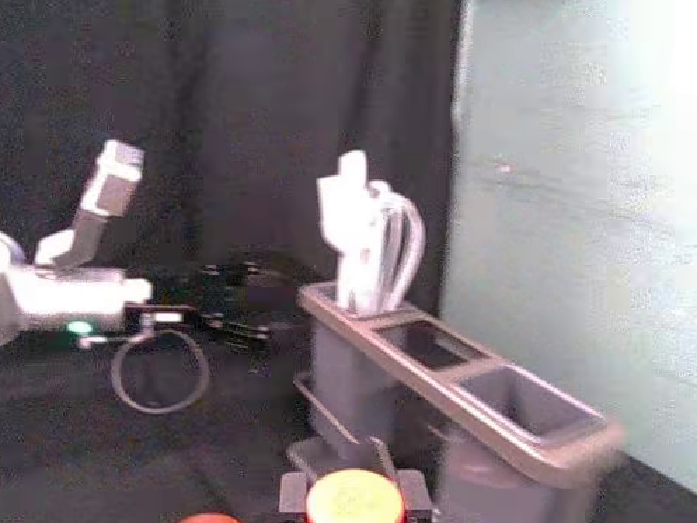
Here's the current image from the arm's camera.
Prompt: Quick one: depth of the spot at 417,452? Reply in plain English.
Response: In camera coordinates, the spot at 417,452 has a depth of 0.491 metres.

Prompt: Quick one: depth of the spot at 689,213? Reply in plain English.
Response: In camera coordinates, the spot at 689,213 has a depth of 0.742 metres.

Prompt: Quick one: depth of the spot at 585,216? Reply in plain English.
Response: In camera coordinates, the spot at 585,216 has a depth of 0.858 metres.

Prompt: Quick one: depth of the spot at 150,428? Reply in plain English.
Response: In camera coordinates, the spot at 150,428 has a depth of 0.493 metres.

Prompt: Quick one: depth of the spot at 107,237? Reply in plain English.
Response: In camera coordinates, the spot at 107,237 has a depth of 0.856 metres.

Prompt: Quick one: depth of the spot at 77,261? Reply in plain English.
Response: In camera coordinates, the spot at 77,261 has a depth of 0.438 metres.

